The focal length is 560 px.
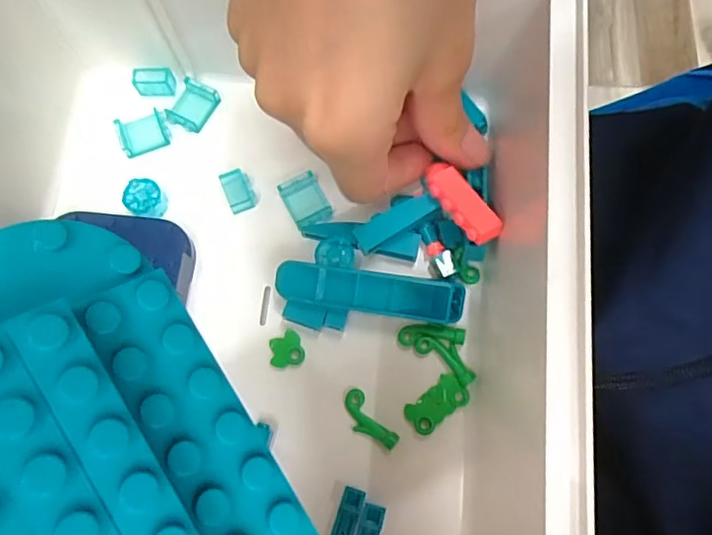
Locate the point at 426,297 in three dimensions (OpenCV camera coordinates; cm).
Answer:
(2.6, 1.1, 21.2)

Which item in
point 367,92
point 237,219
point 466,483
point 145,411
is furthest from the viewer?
point 237,219

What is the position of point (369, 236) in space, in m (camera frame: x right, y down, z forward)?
(0.005, -0.012, 0.222)

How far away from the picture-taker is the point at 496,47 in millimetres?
218

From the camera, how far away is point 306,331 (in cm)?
22.2

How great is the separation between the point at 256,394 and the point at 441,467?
7.4 centimetres

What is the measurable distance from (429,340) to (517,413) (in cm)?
4.2

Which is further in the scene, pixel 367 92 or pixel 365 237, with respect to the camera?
pixel 365 237

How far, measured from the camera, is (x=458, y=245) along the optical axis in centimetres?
22.8

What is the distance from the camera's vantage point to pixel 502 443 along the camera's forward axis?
20.7 cm

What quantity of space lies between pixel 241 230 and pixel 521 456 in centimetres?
14.1

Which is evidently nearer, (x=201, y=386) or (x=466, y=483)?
(x=201, y=386)

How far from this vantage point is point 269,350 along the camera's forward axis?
8.67 inches

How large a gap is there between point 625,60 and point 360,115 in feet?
3.301

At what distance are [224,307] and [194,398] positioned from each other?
0.477 feet

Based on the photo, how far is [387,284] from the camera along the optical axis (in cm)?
21.2

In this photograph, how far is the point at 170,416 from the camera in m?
0.084

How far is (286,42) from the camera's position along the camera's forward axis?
15.9cm

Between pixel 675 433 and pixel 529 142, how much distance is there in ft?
0.426

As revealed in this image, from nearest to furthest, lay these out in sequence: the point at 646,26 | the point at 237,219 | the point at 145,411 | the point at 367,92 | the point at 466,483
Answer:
the point at 145,411
the point at 367,92
the point at 466,483
the point at 237,219
the point at 646,26

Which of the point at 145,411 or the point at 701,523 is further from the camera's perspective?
the point at 701,523

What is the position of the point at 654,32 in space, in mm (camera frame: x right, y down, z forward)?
(512, -403, 969)

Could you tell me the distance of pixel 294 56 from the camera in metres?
0.157
